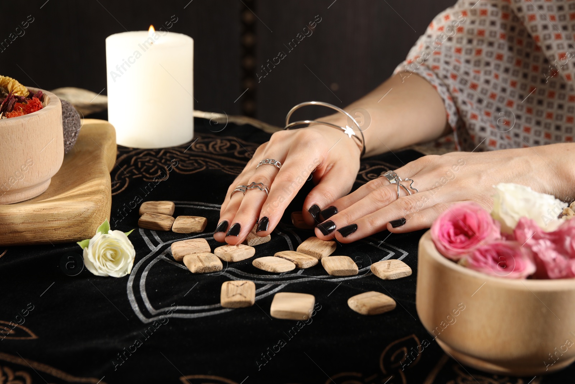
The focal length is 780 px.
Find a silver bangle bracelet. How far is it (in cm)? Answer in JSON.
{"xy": [331, 125], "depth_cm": 61.8}
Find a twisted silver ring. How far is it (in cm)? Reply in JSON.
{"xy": [397, 181], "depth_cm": 55.2}
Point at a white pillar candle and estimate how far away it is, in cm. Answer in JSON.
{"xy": [151, 87], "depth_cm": 63.4}
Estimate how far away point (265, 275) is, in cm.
46.8
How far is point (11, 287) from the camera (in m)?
0.45
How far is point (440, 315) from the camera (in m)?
0.39
